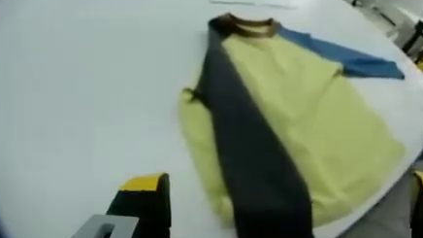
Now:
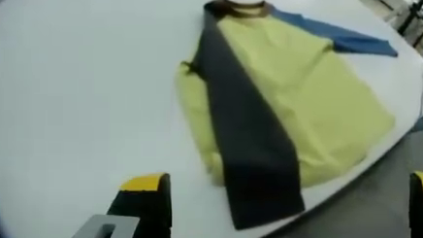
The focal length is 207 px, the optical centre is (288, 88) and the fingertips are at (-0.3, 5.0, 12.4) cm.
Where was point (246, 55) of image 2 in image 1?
[254, 81]
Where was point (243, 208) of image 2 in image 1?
out of view
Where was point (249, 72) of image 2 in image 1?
[257, 100]
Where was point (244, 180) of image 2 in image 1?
[256, 224]
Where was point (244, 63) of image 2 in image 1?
[252, 90]
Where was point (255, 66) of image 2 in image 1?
[263, 94]
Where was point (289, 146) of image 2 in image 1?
[301, 186]
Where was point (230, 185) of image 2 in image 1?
[240, 228]
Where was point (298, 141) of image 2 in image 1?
[310, 179]
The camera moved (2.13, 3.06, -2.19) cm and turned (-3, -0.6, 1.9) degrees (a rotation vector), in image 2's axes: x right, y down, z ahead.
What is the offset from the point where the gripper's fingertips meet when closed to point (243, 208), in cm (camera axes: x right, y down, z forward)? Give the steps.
In image 1: out of view, so can't triangulate
Depth ≈ 19.4 cm
Right of the camera ≈ -4.9 cm
Down from the camera ≈ 13.1 cm
Offset = (right, down, depth) - fingertips = (-4.9, 13.1, 19.4) - (-0.3, 5.0, 12.4) = (-4.6, 8.1, 7.0) cm
Would closing now pinch that exact spot? no
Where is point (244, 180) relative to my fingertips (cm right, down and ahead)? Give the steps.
In image 1: (256, 224)
Lens distortion: too large to triangulate
Depth ≈ 20.8 cm
Right of the camera ≈ -4.8 cm
Down from the camera ≈ 10.1 cm
Offset = (right, down, depth) - fingertips = (-4.8, 10.1, 20.8) - (-0.3, 5.0, 12.4) = (-4.5, 5.1, 8.4) cm
Would closing now pinch that exact spot? no
